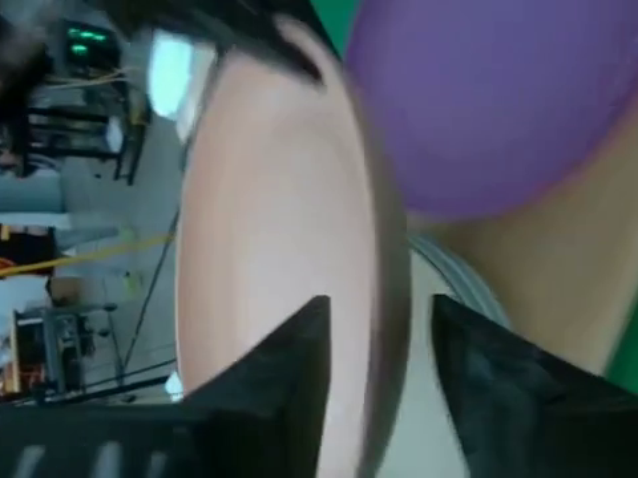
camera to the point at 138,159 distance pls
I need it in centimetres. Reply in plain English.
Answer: The z-distance from the camera to the point at 138,159 is 398.9 cm.
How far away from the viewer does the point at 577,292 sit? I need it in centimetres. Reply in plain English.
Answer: The depth of the point at 577,292 is 21.5 cm.
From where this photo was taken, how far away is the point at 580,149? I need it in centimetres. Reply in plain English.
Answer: From the viewpoint of this photo, the point at 580,149 is 18.7 cm away.
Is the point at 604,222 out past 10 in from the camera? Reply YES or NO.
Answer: NO
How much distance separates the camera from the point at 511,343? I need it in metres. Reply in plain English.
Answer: From the viewpoint of this photo, the point at 511,343 is 0.075 m away.
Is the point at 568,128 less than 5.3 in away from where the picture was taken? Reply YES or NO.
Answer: NO
